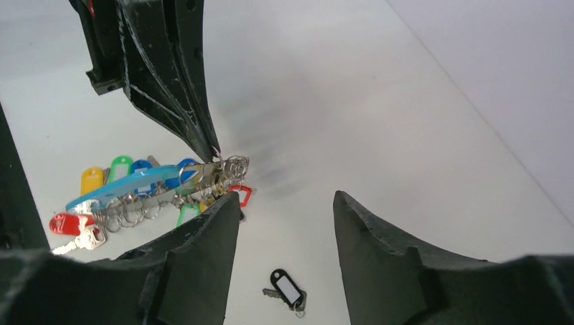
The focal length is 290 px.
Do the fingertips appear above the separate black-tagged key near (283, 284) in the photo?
yes

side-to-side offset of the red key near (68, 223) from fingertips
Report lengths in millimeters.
left by 235 millimeters

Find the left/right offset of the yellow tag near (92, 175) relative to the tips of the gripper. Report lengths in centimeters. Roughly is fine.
left by 23 centimeters

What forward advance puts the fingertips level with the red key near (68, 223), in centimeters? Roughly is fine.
6 centimeters

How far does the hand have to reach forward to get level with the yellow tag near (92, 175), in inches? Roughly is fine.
5 inches

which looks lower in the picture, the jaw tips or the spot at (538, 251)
the spot at (538, 251)

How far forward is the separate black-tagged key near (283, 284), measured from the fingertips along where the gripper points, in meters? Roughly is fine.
0.02 meters

